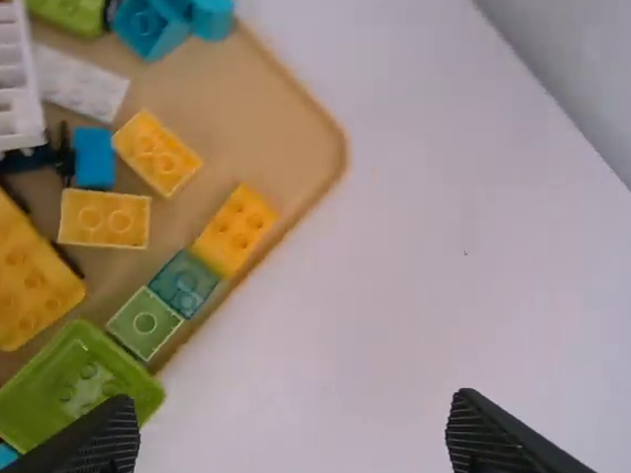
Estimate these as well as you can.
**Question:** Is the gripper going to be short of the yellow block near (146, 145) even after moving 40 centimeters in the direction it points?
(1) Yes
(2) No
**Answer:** (2)

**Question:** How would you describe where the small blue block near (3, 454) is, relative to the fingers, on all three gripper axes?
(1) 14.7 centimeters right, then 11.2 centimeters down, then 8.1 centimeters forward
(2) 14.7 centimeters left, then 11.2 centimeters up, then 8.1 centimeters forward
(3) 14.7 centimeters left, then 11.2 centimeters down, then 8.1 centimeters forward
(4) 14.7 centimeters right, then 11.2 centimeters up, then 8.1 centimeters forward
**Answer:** (3)

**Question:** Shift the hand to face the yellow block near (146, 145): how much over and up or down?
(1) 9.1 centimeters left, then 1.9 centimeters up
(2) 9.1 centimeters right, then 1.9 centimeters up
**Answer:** (1)

